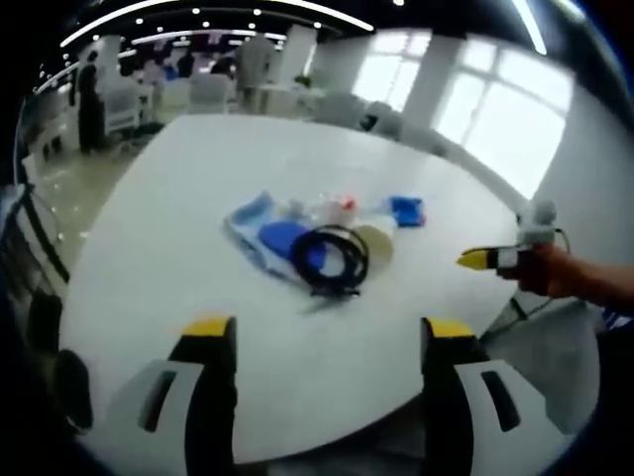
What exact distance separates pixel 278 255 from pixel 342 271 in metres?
0.094

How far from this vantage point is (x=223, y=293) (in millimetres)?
229

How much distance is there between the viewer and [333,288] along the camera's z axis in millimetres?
258

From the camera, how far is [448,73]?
6.248 ft

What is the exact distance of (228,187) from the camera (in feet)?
1.280

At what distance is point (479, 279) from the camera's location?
403mm

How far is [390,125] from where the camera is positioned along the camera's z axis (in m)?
2.155

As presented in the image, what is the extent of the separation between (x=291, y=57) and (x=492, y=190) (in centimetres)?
517.6

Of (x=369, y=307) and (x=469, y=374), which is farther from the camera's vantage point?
(x=369, y=307)

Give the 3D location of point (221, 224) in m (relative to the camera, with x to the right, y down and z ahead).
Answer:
(-0.168, -0.013, 0.311)

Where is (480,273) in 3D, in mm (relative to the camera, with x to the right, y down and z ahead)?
(395, 103, 422)

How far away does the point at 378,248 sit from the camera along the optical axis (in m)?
0.355

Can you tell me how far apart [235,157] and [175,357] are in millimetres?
538

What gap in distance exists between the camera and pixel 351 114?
2.242 meters

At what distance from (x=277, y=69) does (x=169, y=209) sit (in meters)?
5.440

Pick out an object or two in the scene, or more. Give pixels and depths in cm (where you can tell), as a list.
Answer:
- white table (158, 248): 23.6 cm
- blue cloth (260, 230): 31.0 cm
- paper cup (378, 243): 35.1 cm
- coiled black cable (332, 260)
- blue packet (406, 210): 48.9 cm
- clear plastic bottle (327, 208)

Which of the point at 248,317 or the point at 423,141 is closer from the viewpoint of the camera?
the point at 248,317

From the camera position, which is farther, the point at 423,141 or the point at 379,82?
the point at 379,82
